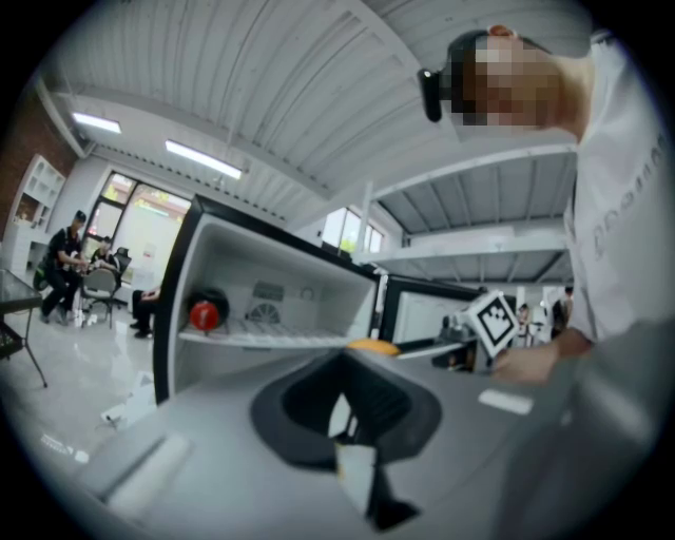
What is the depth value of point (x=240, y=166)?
207.8 centimetres, roughly.
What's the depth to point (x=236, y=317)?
Its depth is about 35.4 centimetres.
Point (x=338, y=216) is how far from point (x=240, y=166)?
They're about 310.0 centimetres apart.
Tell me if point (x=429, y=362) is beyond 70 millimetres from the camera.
Yes
